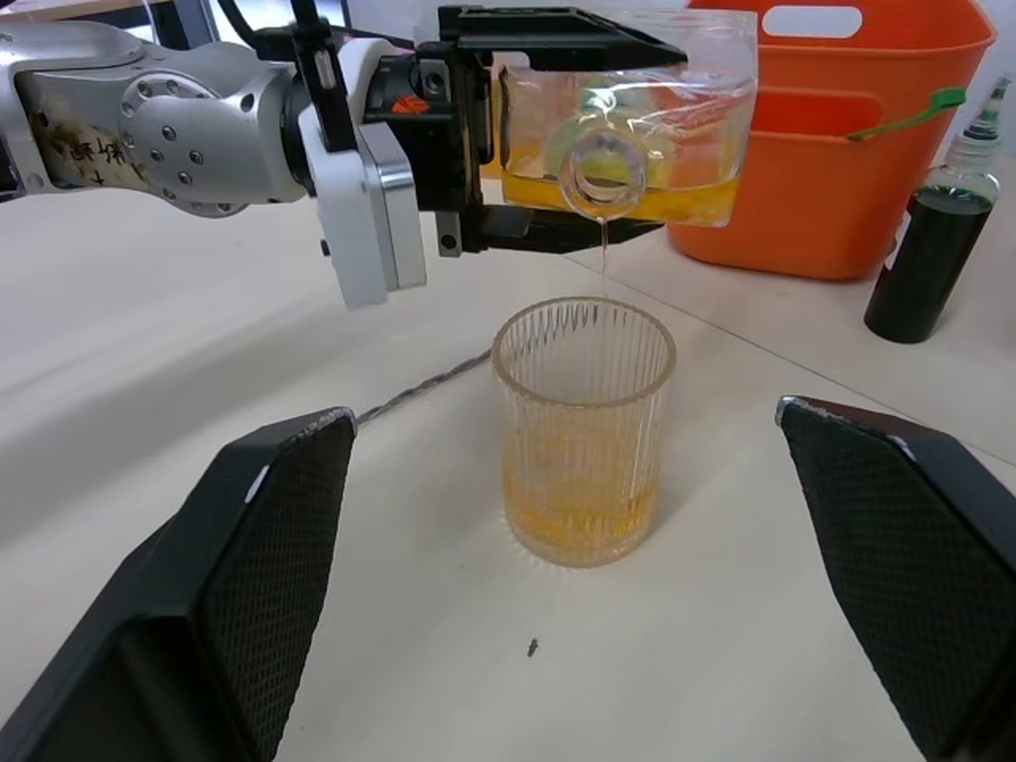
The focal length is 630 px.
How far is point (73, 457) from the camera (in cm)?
32.2
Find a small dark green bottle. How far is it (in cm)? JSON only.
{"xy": [929, 254], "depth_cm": 33.2}
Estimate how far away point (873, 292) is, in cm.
37.3
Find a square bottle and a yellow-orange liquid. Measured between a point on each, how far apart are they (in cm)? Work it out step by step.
Square bottle: pixel (627, 118), depth ~ 21.1 cm
Yellow-orange liquid: pixel (688, 205), depth ~ 22.5 cm
Gap across the image ~ 3.6 cm
Depth gap = 22.5 - 21.1 = 1.4 cm
Total distance = sqrt(gap across the image**2 + depth gap**2) = sqrt(3.6**2 + 1.4**2) = 3.9 cm
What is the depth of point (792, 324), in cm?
38.9
